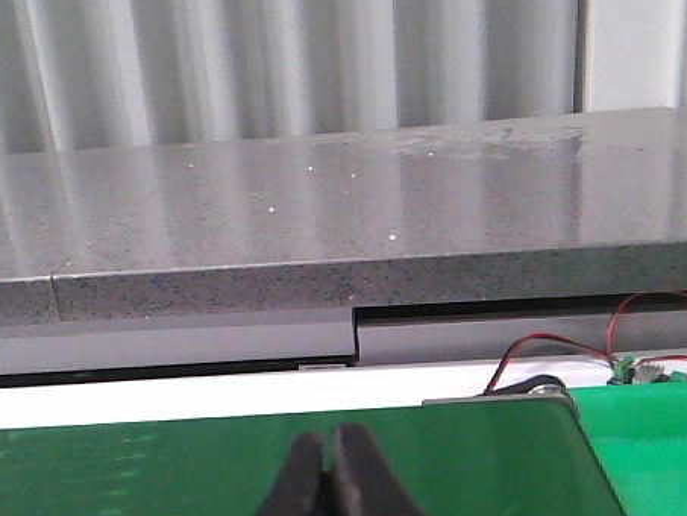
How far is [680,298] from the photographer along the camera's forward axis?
55.3cm

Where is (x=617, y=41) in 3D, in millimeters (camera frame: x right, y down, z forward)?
(361, -284, 1001)

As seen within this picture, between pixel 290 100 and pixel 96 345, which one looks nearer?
pixel 96 345

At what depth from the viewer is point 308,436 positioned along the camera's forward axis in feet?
0.353

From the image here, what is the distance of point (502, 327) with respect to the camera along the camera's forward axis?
0.566 metres

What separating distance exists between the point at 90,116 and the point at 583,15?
0.687 m

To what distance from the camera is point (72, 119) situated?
1059 mm

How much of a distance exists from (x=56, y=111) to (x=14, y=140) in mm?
86

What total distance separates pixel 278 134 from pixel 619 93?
469 millimetres

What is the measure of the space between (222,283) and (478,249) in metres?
0.192

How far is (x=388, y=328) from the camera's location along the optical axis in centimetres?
57.5

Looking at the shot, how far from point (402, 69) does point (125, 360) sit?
1.981ft

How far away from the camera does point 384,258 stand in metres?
0.540

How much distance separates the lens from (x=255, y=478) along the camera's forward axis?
13.36 inches

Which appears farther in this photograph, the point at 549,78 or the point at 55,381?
the point at 549,78

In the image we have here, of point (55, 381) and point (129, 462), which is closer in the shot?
point (129, 462)

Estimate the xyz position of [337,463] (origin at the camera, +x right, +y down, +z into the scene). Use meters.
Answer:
(-0.001, 0.028, 0.099)

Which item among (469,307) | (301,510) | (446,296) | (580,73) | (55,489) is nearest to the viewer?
(301,510)

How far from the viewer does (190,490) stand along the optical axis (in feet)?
1.098

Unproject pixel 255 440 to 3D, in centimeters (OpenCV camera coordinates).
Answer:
(-4.4, 9.2, 37.0)

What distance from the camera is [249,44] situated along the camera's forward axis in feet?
3.375

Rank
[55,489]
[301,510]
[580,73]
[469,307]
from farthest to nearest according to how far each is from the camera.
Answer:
[580,73], [469,307], [55,489], [301,510]

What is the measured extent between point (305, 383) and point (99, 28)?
2.238 ft
